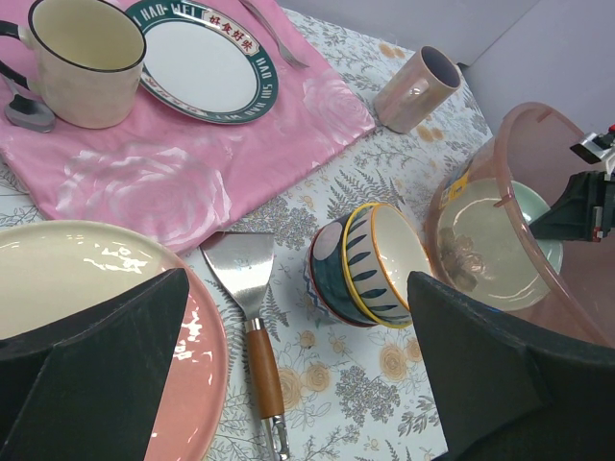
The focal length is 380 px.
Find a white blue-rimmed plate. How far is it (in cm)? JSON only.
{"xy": [208, 69], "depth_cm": 47.8}
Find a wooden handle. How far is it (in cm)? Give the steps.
Pixel: (263, 369)
Opposite edges: (255, 331), (273, 415)
Size in pixels = √((273 - 255)² + (415 - 331)²) = 86 px
Physical size ≈ 7.5 cm
Distance = focal length · physical size / size in pixels = 380 · 7.5 / 86 = 33.1 cm
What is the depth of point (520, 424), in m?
0.074
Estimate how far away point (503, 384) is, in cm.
8.1
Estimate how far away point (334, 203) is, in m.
0.502
